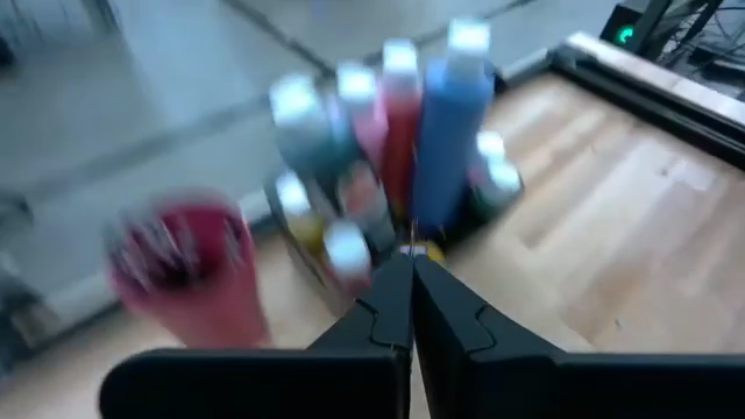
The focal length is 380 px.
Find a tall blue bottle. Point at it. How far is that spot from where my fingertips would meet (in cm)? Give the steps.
Where the fingertips would meet: at (409, 278), depth ≈ 11.0 cm
Tall blue bottle: at (459, 85), depth ≈ 25.4 cm
Ahead = object depth - fingertip depth = 25.4 - 11.0 = 14.4 cm
Right of the fingertips ≈ 4.7 cm
Down from the fingertips ≈ -10.5 cm
Distance = sqrt(ahead^2 + right^2 + down^2) = sqrt(14.4^2 + 4.7^2 + (-10.5)^2) = 18.4 cm
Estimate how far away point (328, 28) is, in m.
2.53
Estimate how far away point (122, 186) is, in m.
1.52
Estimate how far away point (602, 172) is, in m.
0.47
